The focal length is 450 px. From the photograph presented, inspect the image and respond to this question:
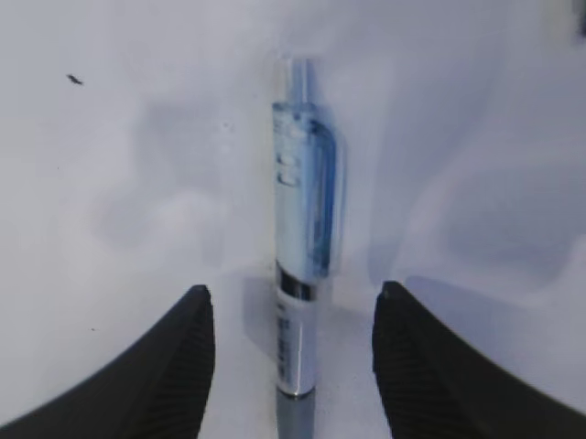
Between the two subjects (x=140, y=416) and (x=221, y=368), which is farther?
(x=221, y=368)

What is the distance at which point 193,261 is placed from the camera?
133 mm

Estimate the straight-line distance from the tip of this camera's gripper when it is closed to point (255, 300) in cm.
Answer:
1.9

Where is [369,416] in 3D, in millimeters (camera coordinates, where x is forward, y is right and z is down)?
(147, 24, 70)

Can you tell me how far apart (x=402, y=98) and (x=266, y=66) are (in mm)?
35

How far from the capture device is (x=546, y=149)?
0.113 m

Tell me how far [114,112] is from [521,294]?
12.2 centimetres

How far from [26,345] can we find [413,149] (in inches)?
5.48

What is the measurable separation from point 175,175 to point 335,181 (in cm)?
4.4

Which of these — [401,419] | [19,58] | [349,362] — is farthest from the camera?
[349,362]

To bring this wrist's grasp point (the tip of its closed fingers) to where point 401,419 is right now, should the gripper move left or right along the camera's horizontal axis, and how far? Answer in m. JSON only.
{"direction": "right", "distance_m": 0.024}

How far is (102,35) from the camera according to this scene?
11.4 centimetres

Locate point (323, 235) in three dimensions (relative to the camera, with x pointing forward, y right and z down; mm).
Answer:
(120, 8, 9)

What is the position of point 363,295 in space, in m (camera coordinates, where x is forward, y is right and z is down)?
(0.132, 0.020, 0.028)

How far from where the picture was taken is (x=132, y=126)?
0.398 feet

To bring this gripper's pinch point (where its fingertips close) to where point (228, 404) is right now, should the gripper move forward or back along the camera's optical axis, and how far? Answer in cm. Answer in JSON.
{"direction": "forward", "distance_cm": 3.0}

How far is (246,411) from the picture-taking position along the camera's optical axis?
0.151 metres

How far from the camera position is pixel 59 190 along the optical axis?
130mm

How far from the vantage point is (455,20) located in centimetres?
10.5

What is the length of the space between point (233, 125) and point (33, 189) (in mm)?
63

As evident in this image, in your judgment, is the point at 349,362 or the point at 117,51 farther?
the point at 349,362

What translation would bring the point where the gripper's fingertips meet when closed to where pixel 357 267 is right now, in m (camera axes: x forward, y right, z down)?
(0.007, 0.019, -0.007)

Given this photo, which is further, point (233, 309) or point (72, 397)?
point (233, 309)

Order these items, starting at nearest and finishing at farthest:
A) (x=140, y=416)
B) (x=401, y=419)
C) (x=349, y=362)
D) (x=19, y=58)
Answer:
(x=140, y=416) → (x=401, y=419) → (x=19, y=58) → (x=349, y=362)

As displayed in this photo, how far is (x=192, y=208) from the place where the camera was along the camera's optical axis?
12.8 centimetres

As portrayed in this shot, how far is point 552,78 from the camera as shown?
0.351 feet
